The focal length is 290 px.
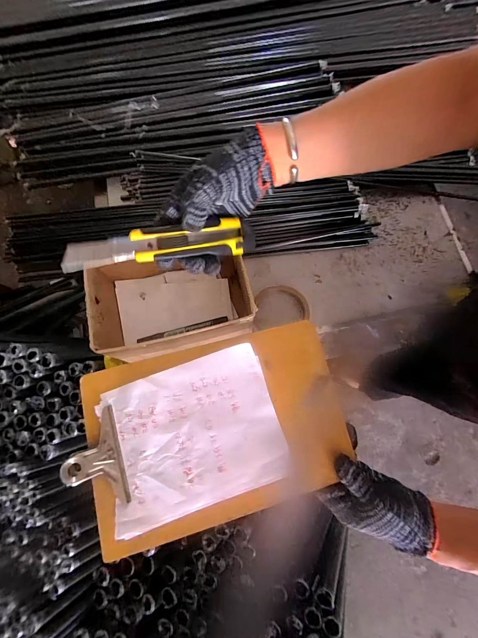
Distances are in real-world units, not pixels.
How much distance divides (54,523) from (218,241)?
43.9cm

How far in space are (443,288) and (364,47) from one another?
0.48m

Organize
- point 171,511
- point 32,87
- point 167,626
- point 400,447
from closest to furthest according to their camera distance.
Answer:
1. point 171,511
2. point 167,626
3. point 32,87
4. point 400,447

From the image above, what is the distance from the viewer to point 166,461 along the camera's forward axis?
1.029 ft

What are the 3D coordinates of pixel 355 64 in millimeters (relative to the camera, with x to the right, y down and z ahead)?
(219, -476, 538)

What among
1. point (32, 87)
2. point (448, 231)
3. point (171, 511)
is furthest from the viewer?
point (32, 87)

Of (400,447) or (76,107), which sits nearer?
(76,107)

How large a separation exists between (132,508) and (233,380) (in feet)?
0.55

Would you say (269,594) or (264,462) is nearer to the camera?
(264,462)

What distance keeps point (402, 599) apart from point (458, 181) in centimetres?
136.2

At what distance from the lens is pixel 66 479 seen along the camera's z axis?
28.3 centimetres

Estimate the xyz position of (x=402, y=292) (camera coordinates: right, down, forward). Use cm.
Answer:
(26.4, -4.4, 46.5)

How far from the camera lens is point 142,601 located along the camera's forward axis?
41.7 cm

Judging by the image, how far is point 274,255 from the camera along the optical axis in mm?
489

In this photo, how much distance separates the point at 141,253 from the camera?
28.0cm

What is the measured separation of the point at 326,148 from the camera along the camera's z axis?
28.9 cm

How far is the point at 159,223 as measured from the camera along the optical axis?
0.977 ft

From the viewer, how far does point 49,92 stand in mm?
543

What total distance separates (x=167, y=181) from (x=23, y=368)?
1.218 feet

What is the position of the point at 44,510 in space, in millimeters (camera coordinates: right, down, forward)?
(-257, 252, 380)

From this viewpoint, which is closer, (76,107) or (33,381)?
(33,381)

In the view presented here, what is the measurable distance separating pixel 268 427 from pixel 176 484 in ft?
0.38

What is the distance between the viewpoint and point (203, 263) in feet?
1.03
